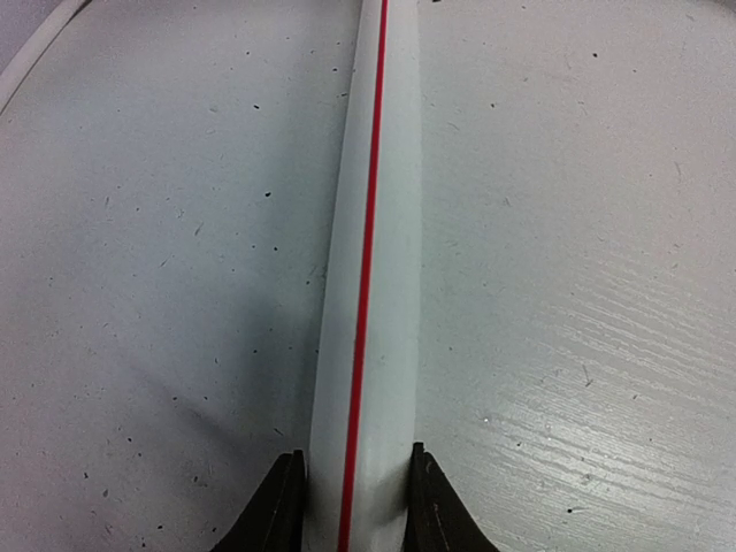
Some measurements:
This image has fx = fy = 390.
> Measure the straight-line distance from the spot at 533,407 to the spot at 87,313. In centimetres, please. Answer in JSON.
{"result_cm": 16.6}
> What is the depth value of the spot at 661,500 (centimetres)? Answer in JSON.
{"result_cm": 7.7}
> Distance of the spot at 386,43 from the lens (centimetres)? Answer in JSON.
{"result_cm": 15.4}
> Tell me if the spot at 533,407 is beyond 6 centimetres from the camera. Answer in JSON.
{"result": true}
